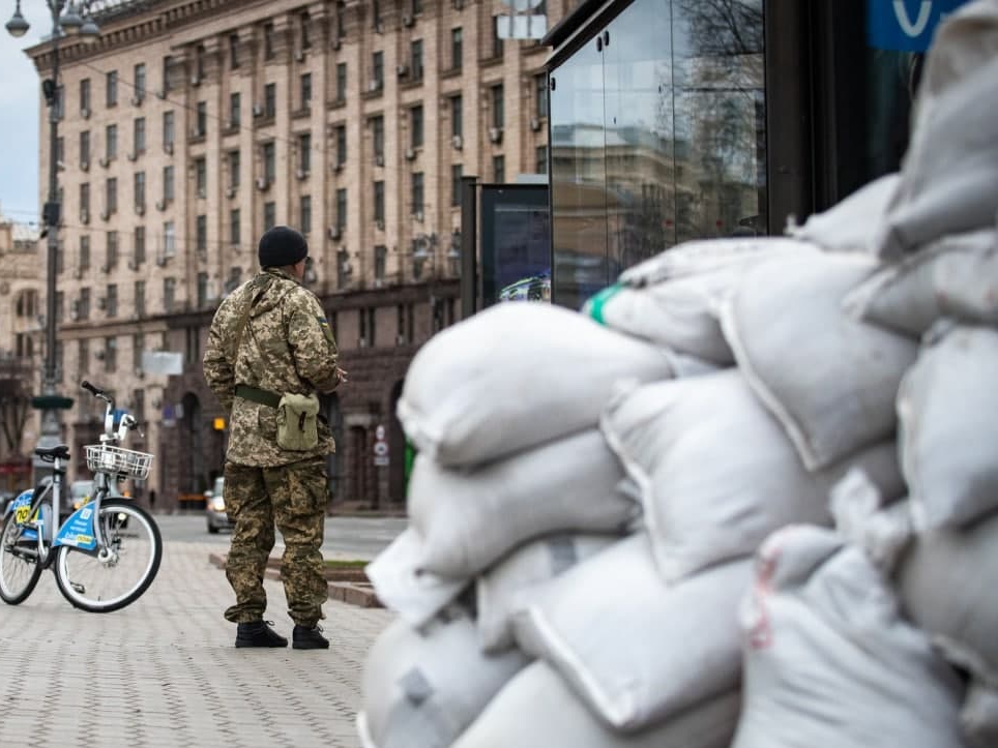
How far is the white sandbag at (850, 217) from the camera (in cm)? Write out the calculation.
Edge pixels: (793, 239), (899, 179)
Physical size ≈ 24.1 cm
Size in pixels = √((899 - 793)² + (239 - 179)²) = 122 px
Focal length ≈ 1900 px
Depth = focal length · physical size / size in pixels = 1900 · 24.1 / 122 = 375.3 cm
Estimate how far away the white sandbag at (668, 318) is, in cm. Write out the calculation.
Edge pixels: (584, 312), (719, 313)
Physical size ≈ 28.1 cm
Size in pixels = √((719 - 584)² + (313 - 312)²) = 135 px
Depth = focal length · physical size / size in pixels = 1900 · 28.1 / 135 = 395.5 cm
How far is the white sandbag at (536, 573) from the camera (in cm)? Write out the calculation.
Edge pixels: (488, 651), (607, 535)
Physical size ≈ 34.9 cm
Size in pixels = √((607 - 488)² + (651 - 535)²) = 166 px
Depth = focal length · physical size / size in pixels = 1900 · 34.9 / 166 = 399.5 cm
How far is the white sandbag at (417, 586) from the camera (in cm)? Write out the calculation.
Edge pixels: (383, 549), (441, 611)
Physical size ≈ 18.6 cm
Size in pixels = √((441 - 383)² + (611 - 549)²) = 85 px
Depth = focal length · physical size / size in pixels = 1900 · 18.6 / 85 = 415.8 cm
